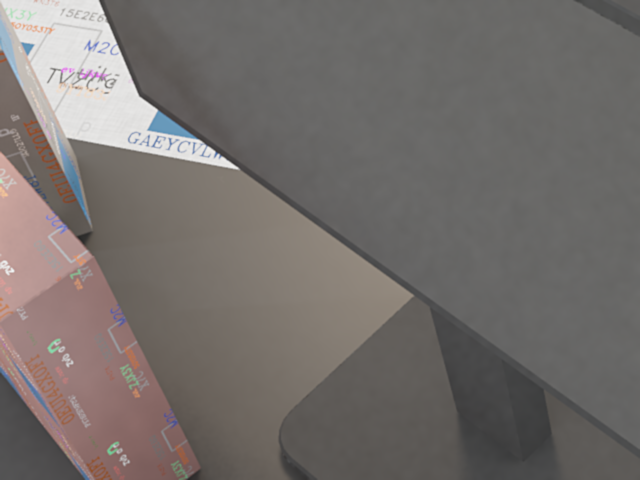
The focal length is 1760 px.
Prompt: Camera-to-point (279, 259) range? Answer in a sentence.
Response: That's 118.4 cm.

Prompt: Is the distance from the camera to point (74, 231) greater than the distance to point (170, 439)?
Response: Yes.

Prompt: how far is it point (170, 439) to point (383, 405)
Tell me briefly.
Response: Approximately 13.3 cm.

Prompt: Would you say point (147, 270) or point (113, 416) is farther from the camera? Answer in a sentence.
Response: Point (147, 270) is deeper.

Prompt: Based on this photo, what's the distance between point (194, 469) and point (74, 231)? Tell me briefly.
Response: About 22.0 cm, straight-line.

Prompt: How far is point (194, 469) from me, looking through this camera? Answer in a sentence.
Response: It's about 109.4 cm away.

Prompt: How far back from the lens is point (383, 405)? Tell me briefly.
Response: About 108.7 cm.

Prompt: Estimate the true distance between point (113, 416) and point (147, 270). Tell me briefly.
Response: Best guess: 20.5 cm.

